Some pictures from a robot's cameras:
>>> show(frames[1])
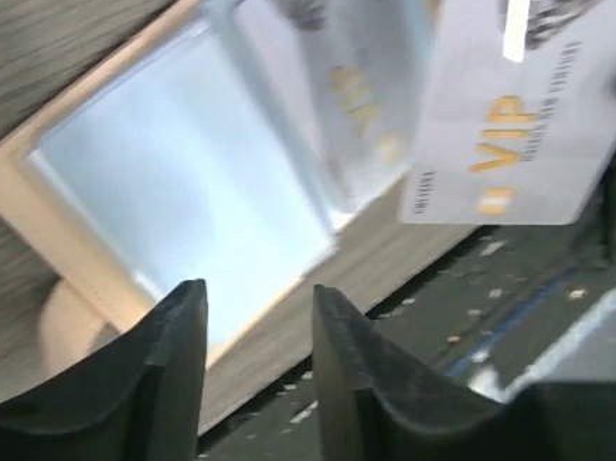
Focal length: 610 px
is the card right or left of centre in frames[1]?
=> Right
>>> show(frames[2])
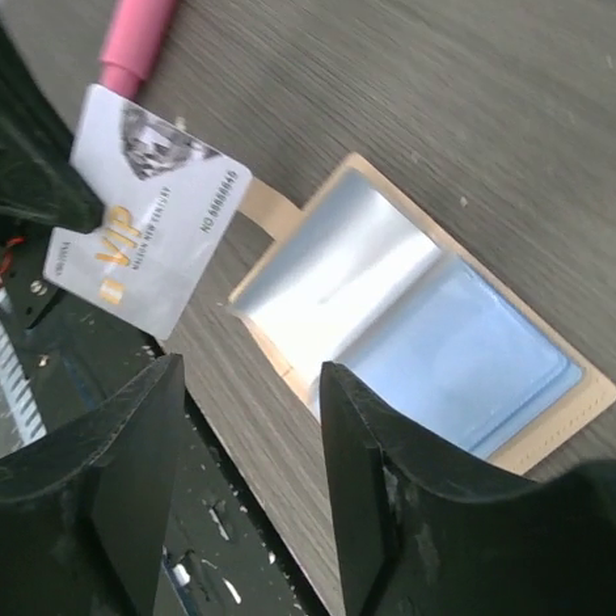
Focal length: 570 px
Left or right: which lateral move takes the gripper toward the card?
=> Left
